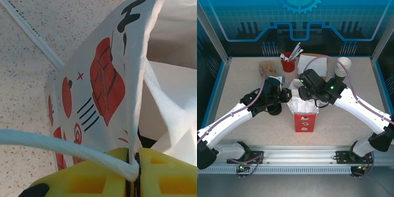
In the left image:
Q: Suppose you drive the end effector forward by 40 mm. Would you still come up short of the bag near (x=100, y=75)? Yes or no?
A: yes
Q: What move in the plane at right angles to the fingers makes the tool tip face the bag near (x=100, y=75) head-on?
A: 21 mm to the left and 6 mm up to line up with the bag near (x=100, y=75).
